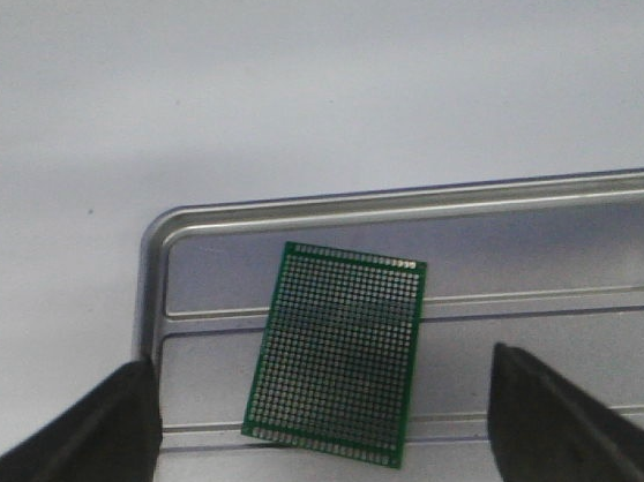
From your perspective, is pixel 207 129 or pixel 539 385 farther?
pixel 207 129

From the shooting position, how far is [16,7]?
32.1 centimetres

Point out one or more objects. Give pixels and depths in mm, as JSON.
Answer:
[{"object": "tray", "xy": [179, 238], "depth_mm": 251}, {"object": "circuit board", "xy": [339, 352], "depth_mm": 224}]

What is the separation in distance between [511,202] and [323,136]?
0.295 ft

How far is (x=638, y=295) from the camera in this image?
223mm

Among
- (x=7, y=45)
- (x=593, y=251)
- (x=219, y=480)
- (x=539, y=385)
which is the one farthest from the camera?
(x=7, y=45)

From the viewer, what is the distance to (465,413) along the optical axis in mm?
211

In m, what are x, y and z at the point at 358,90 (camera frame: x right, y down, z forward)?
(0.018, -0.073, 0.277)

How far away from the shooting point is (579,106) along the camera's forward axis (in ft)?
0.860

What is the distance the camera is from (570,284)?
0.227m

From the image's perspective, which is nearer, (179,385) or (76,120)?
(179,385)

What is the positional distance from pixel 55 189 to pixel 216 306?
10.3cm

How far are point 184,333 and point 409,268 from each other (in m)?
0.097

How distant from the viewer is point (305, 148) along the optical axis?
0.877ft

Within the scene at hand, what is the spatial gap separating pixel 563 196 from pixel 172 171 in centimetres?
17.5

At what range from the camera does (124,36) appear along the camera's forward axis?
1.001 feet

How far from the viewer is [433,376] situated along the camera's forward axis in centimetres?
21.7

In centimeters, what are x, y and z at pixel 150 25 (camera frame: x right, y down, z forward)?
(-9.2, -11.6, 30.6)
